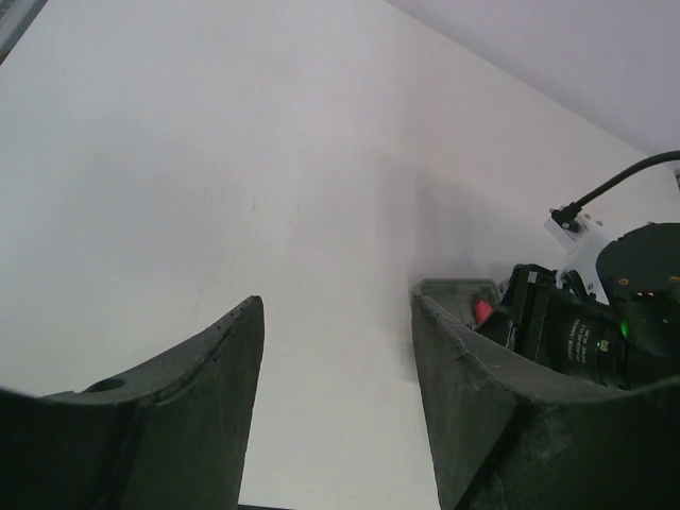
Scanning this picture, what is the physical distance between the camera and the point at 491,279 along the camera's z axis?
514mm

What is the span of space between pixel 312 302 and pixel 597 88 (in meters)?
0.693

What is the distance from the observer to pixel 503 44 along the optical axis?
69.7 centimetres

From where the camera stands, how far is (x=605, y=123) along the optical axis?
0.815 metres

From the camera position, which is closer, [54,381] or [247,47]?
[54,381]

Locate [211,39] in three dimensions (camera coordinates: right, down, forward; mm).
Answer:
(-152, -250, 475)

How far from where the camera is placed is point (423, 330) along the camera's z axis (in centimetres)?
13.1

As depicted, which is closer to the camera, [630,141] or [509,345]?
[509,345]

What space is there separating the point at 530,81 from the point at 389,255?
51.4cm

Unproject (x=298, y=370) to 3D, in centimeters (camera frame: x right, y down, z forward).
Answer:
(-4.2, 10.6, 38.2)

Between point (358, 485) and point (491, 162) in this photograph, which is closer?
point (358, 485)

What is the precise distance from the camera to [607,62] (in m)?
0.698

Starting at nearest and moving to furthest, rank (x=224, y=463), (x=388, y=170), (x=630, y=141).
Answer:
1. (x=224, y=463)
2. (x=388, y=170)
3. (x=630, y=141)

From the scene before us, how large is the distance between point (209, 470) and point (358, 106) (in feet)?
1.680

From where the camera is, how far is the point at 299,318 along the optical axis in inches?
15.74

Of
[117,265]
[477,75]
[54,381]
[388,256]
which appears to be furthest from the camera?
[477,75]

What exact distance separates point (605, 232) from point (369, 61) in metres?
0.404

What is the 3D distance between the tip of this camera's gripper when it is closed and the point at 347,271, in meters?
0.293

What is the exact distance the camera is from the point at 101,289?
0.335 metres

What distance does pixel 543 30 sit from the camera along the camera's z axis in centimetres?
66.5

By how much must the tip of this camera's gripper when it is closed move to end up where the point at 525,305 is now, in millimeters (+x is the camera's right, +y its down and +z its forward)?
(144, 20, 170)

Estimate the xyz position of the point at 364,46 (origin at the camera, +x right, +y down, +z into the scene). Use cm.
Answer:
(3.1, -30.0, 58.8)

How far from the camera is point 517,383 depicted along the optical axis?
0.240 feet

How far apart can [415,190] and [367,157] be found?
76 mm

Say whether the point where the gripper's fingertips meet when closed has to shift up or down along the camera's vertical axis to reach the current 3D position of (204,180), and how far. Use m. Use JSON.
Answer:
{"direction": "up", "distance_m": 0.094}

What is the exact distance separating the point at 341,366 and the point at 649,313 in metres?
0.259

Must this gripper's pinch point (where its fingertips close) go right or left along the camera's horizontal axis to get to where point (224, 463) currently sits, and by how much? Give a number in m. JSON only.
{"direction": "left", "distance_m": 0.027}
